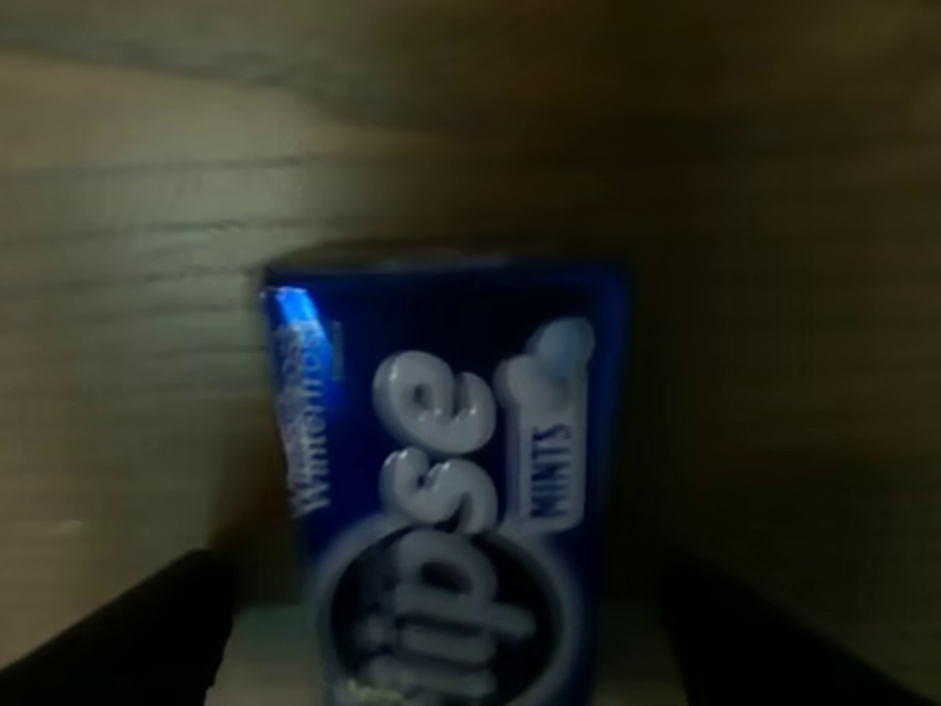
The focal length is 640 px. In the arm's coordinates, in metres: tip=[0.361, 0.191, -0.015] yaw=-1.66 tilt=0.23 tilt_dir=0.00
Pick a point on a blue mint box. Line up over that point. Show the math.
Blue mint box: at (449, 489)
Spot straight below the gripper: (457, 556)
Error right in the picture ≈ -0.001 m
Error up in the picture ≈ 0.025 m
Picture right, in the arm's axes = (cos(yaw), sin(yaw)) = (cos(-1.66), sin(-1.66)) = (-0.089, -0.996)
Picture up, in the arm's axes = (-sin(yaw), cos(yaw)) = (0.996, -0.089)
Move = error right × picture right + error up × picture up = -0.001 × (-0.089, -0.996) + 0.025 × (0.996, -0.089) = (0.025, -0.001) m
Target = tip + move = (0.361, 0.191) + (0.025, -0.001) = (0.386, 0.190) m
Length of the move = √(0.025² + (-0.001)²) = 0.025 m
Lined up before the move (within 0.02 m)? 0.025 ≥ 0.02, so no
